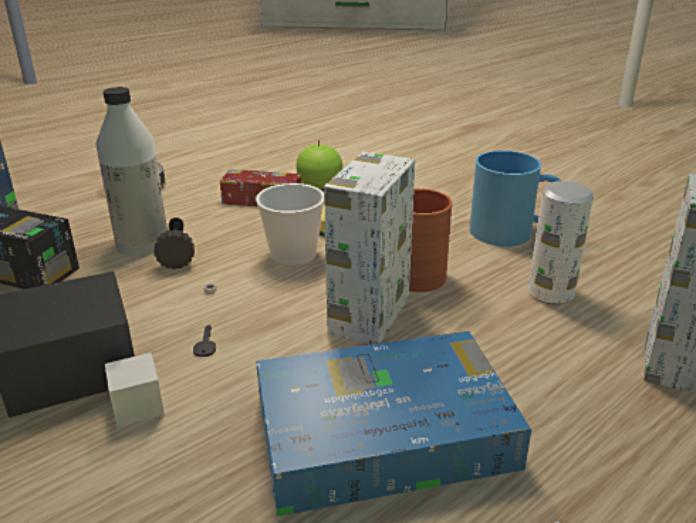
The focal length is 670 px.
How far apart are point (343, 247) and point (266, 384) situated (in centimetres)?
15.6

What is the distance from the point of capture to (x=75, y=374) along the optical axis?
0.616 meters

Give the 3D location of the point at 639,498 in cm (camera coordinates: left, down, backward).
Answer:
(-23.0, 18.6, -52.8)

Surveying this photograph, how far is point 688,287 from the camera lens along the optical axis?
1.917 ft

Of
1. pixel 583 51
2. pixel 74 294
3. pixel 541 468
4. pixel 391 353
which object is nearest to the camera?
pixel 541 468

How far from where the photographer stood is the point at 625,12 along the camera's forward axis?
2.358 meters

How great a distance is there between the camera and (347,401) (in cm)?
55.8

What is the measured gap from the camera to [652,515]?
1.686ft

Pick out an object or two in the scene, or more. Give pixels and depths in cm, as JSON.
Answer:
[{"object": "mug", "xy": [504, 196], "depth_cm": 84.1}, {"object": "box", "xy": [57, 341], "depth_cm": 59.3}]

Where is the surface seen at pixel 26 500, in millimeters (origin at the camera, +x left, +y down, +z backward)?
(251, 187, -530)

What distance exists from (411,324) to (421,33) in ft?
5.034

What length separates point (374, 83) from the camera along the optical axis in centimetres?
155.7

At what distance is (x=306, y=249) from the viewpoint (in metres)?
0.828

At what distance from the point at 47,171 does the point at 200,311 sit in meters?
0.525

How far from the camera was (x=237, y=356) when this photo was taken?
2.242 ft

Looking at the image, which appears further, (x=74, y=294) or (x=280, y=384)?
(x=74, y=294)

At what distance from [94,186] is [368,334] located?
58.2 centimetres

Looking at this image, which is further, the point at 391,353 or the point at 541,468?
the point at 391,353
